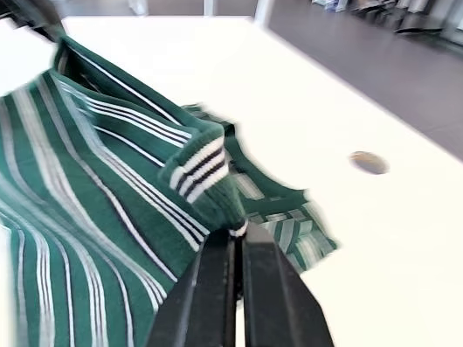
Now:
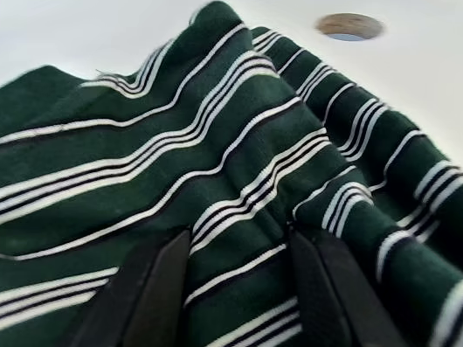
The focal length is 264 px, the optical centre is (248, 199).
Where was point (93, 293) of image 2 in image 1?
moved
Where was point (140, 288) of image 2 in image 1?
on the gripper
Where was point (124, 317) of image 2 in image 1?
on the gripper
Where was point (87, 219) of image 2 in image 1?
moved
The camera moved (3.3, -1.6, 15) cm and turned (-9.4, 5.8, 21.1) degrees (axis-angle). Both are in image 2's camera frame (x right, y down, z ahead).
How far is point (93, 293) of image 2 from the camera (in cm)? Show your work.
Match in image 1: it moved, so can't triangulate
Depth by eye ≈ 8.1 cm
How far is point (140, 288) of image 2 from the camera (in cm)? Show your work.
Match in image 1: it moves with the camera, so can't triangulate
Depth by eye ≈ 6.2 cm
